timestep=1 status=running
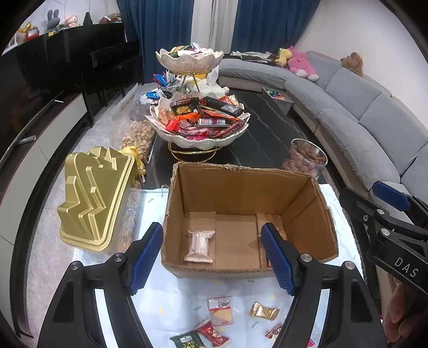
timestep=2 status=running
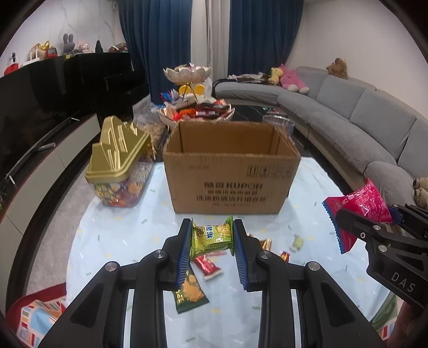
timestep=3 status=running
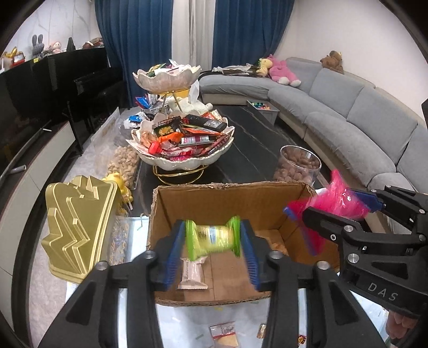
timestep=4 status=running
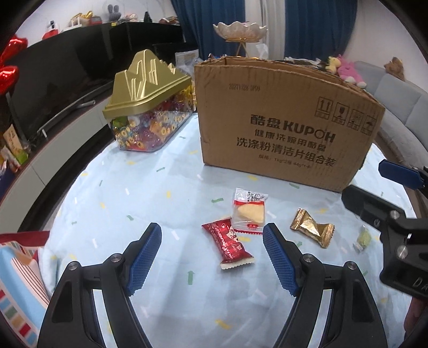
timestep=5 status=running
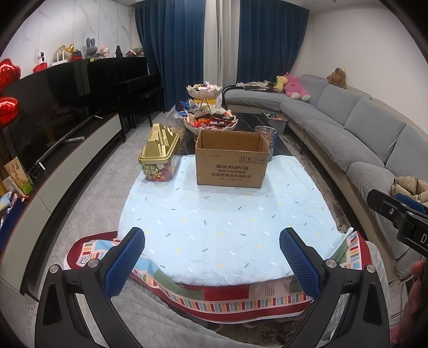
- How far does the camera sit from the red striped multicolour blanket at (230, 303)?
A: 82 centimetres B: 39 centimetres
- B
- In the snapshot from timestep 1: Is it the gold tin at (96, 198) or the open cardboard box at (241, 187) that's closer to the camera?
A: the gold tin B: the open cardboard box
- A
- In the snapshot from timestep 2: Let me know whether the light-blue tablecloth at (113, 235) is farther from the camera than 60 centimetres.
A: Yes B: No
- B
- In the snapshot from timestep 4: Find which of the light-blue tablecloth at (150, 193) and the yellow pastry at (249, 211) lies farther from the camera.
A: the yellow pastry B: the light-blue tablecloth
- B
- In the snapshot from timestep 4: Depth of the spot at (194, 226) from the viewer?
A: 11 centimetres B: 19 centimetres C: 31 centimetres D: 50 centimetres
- B
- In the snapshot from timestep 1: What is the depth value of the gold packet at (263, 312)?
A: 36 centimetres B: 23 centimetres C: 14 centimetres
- B
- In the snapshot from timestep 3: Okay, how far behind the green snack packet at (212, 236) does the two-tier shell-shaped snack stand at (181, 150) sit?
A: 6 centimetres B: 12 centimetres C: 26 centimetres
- C
